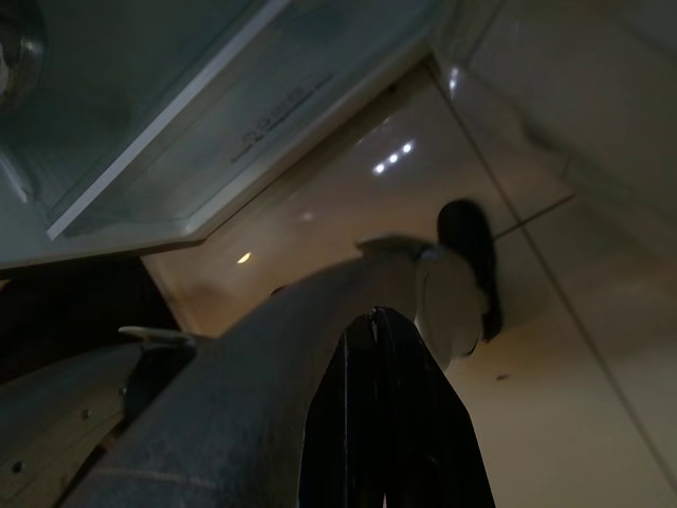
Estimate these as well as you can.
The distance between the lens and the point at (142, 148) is 0.411 m.
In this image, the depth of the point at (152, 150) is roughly 0.426 m.
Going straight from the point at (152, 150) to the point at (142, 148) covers 0.016 m.
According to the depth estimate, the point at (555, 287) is 0.584 m from the camera.
